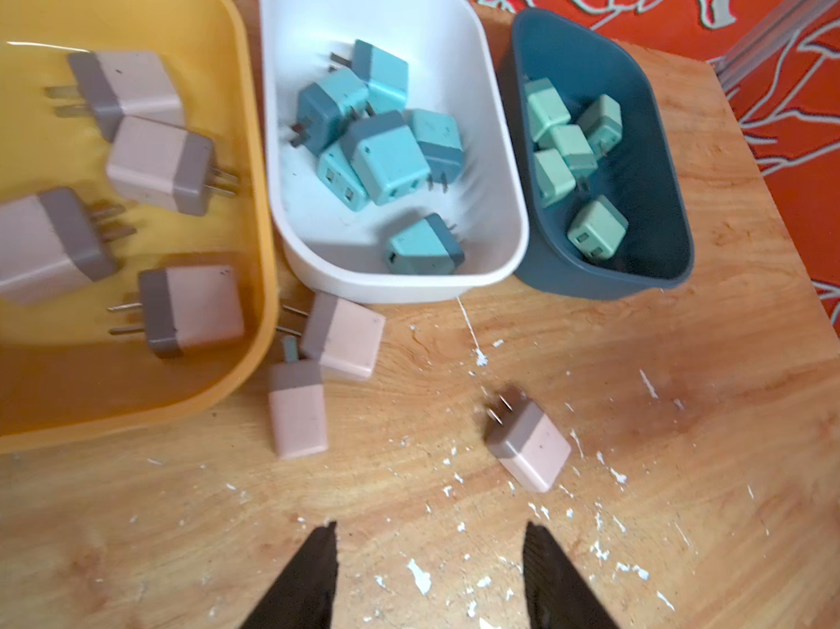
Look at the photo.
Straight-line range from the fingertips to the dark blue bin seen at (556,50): 41.9 cm.
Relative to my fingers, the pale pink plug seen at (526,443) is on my right.
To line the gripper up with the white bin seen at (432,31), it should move 0.6 cm to the right and 15.2 cm up.
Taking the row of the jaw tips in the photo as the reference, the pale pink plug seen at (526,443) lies above it.
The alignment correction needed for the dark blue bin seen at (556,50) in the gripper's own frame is 12.6 cm to the right and 14.5 cm up.
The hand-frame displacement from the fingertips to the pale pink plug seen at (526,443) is 6.7 cm to the right, 8.9 cm down and 13.0 cm forward.
